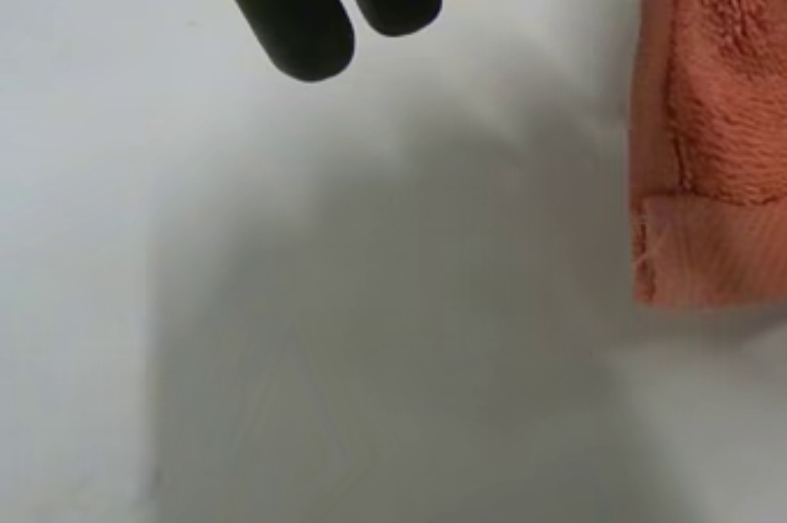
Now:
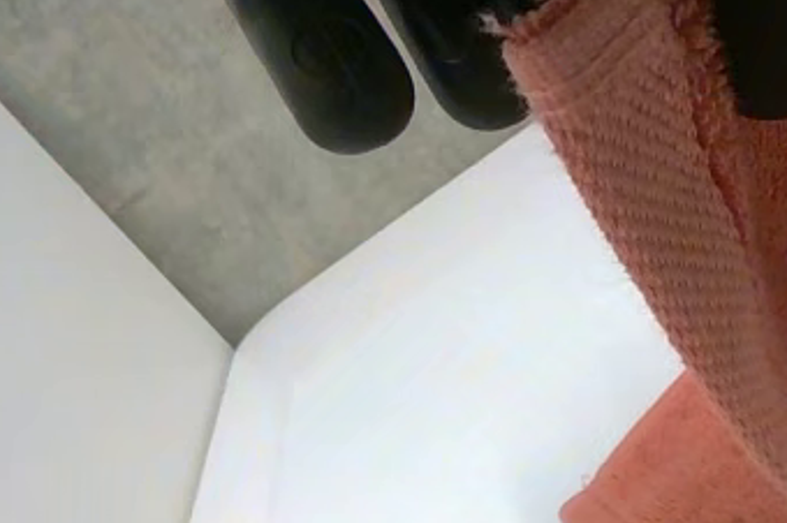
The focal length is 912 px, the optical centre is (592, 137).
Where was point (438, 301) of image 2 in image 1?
out of view
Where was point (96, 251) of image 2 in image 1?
out of view
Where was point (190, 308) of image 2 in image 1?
out of view
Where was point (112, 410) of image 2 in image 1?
out of view
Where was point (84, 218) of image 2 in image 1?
out of view
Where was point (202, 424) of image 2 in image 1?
out of view
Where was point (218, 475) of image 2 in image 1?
out of view
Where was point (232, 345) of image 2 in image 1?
out of view
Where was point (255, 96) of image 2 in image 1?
out of view
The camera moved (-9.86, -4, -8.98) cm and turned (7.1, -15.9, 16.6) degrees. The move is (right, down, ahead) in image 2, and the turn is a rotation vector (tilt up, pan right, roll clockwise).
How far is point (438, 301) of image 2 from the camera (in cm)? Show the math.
Match in image 1: out of view, so can't triangulate
Estimated depth ≈ 58.3 cm
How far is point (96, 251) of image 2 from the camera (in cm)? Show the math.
Match in image 1: out of view, so can't triangulate
Estimated depth ≈ 64.5 cm
